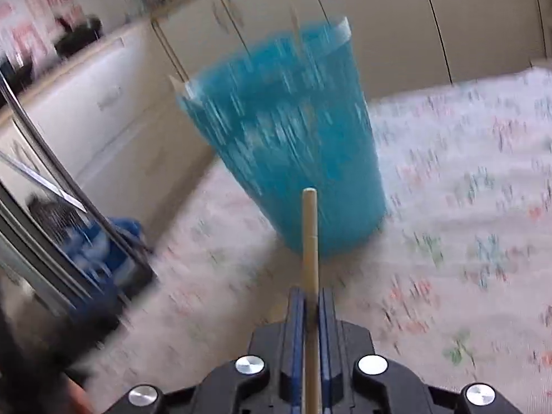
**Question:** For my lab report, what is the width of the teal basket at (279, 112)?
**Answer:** 0.107 m

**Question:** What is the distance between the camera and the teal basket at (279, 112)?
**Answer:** 0.191 m

